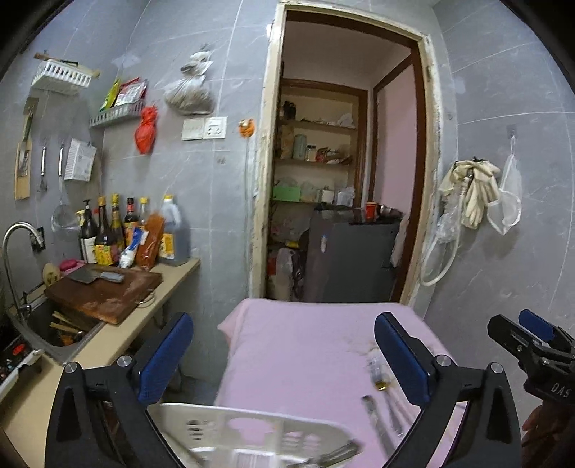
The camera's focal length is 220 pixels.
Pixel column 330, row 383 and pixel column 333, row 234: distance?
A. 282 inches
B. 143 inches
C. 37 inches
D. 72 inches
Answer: C. 37 inches
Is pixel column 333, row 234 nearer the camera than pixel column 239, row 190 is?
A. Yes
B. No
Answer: B. No
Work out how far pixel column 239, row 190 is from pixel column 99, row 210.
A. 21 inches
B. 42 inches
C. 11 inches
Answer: A. 21 inches
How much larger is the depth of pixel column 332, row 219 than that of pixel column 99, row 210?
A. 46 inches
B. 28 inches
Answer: B. 28 inches
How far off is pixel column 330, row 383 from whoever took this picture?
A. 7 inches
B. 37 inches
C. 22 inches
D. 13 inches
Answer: D. 13 inches
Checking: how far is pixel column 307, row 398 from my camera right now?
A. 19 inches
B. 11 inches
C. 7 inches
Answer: B. 11 inches
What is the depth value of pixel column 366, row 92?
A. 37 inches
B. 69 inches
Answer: B. 69 inches
